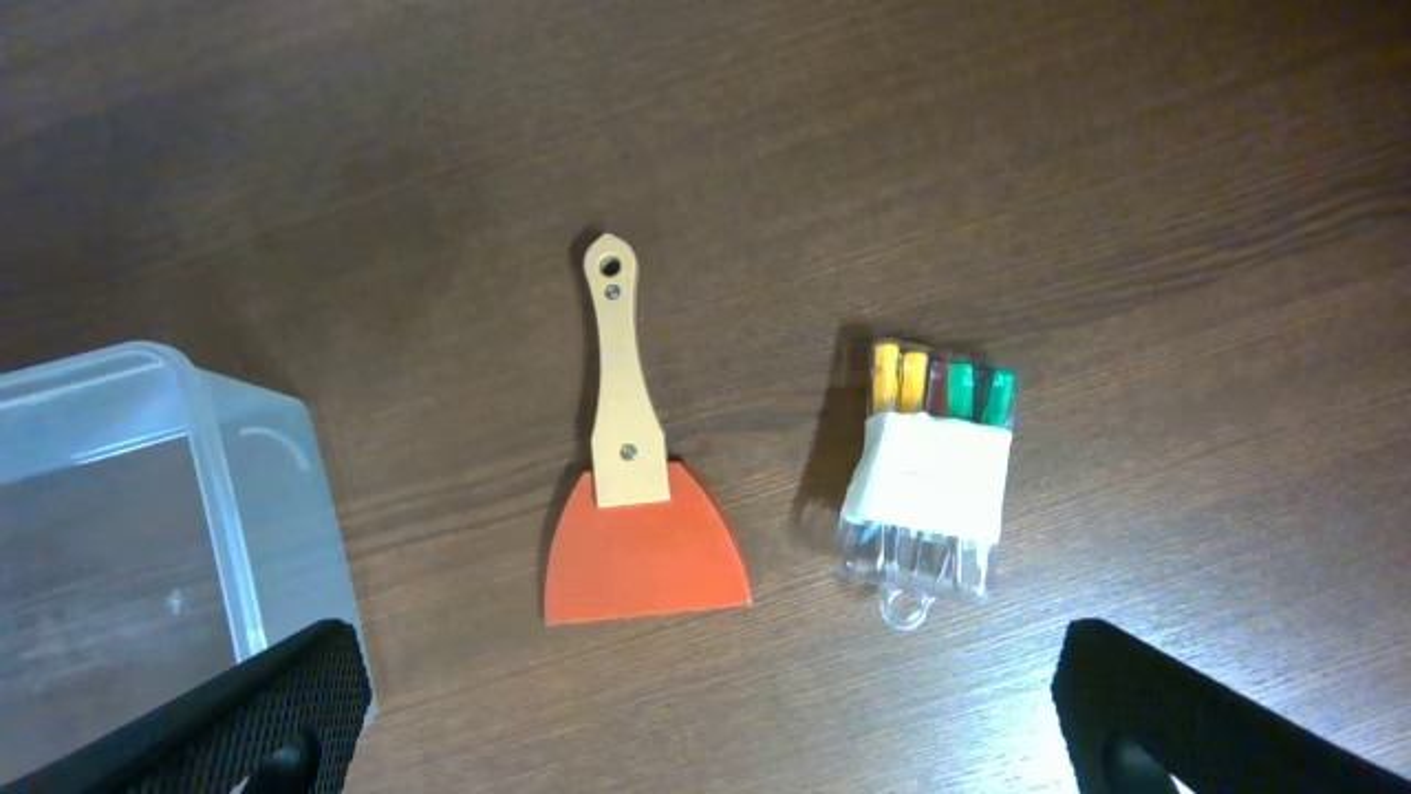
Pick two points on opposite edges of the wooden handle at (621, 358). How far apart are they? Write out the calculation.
Real size ≈ 12.9 cm
Edge pixels: (612, 234), (632, 504)
Size in pixels = √((632 − 612)² + (504 − 234)²) = 271 px
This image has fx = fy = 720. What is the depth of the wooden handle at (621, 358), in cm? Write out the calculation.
Distance = focal length × real size / size in pixels = 720 × 12.9 / 271 = 34.3 cm
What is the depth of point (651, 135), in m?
0.37
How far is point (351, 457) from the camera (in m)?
0.35
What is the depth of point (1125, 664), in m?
0.08
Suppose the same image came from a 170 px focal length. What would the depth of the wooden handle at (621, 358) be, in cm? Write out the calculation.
Distance = focal length × real size / size in pixels = 170 × 12.9 / 271 = 8.1 cm
